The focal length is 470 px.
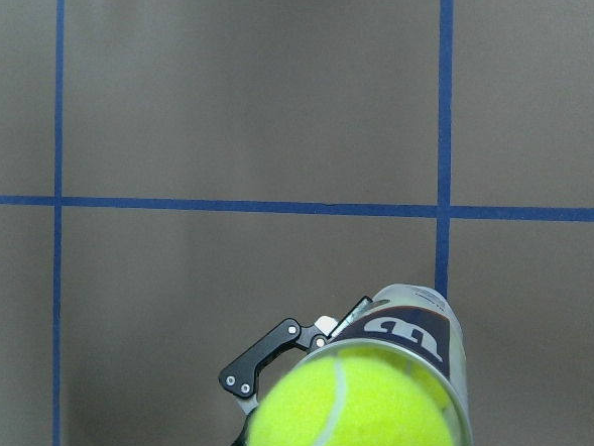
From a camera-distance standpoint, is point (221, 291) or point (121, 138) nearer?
point (221, 291)

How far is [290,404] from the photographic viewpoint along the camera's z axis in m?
0.148

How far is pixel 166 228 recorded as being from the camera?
460 millimetres

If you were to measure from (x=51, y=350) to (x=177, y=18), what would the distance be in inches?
14.84

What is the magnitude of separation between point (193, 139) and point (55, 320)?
0.256 m

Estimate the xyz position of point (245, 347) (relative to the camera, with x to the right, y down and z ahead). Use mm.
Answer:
(-48, 117, 436)

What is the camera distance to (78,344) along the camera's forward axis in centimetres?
50.0

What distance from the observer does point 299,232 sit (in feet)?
1.362

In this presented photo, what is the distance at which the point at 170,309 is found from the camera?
0.460 meters

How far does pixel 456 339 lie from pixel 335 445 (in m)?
0.105

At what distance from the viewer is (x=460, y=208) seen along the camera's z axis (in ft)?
1.217

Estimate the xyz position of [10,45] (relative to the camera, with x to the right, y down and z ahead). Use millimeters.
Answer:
(-321, -199, 519)

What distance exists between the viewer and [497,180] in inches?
14.22

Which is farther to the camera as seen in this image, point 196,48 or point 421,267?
point 196,48

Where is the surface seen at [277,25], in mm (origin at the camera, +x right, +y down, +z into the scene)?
(-17, -177, 416)

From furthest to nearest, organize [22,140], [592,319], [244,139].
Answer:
[22,140]
[244,139]
[592,319]

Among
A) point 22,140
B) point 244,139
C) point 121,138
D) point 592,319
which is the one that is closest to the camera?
point 592,319

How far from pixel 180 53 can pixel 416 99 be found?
0.230 meters

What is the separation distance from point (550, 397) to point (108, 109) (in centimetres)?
47.7

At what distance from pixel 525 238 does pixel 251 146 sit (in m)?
0.243

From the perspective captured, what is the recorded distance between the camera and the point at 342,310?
40.4 centimetres

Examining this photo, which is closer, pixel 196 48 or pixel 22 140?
pixel 196 48

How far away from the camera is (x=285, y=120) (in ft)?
1.366
